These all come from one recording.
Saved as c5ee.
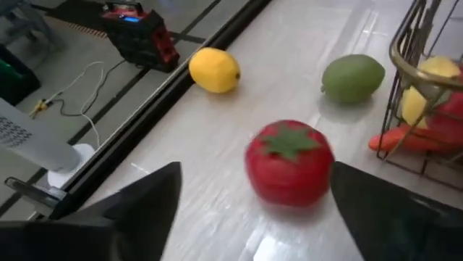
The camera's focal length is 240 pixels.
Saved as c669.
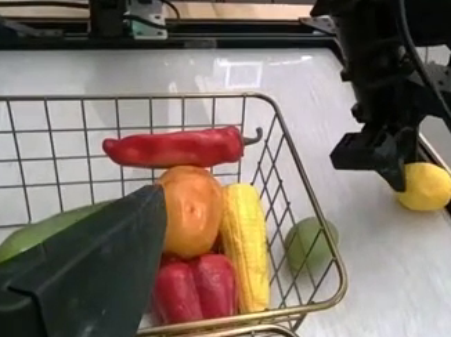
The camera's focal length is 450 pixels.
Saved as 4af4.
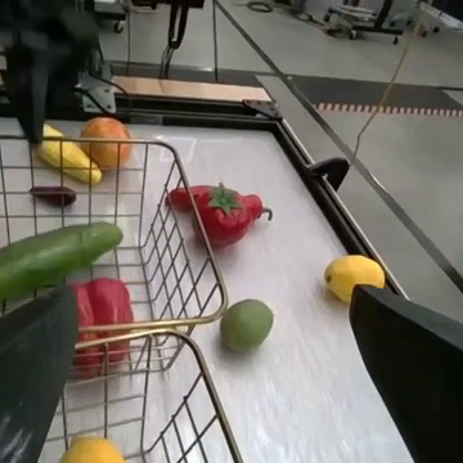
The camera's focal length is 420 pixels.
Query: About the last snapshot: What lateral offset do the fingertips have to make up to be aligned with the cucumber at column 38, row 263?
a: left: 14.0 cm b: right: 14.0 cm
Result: a
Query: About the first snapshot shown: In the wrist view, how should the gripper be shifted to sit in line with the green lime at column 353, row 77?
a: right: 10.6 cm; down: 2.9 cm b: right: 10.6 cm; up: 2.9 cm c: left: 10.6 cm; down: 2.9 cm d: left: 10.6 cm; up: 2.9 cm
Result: b
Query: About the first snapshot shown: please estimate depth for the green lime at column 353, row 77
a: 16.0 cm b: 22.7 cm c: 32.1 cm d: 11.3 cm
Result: b
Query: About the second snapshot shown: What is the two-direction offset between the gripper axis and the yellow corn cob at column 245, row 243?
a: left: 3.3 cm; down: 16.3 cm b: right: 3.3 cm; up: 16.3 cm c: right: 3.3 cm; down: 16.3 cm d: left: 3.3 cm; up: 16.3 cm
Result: a
